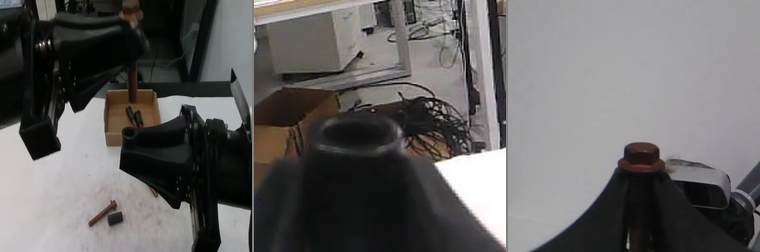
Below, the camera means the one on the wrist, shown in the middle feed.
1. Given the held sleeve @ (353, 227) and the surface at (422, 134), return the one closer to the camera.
the held sleeve @ (353, 227)
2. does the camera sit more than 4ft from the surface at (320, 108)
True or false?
true
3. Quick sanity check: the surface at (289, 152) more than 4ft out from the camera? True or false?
true
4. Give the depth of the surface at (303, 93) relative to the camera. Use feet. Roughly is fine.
8ft
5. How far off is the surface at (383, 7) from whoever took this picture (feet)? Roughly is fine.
12ft
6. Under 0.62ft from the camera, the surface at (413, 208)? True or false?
true
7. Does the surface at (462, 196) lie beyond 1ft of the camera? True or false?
true
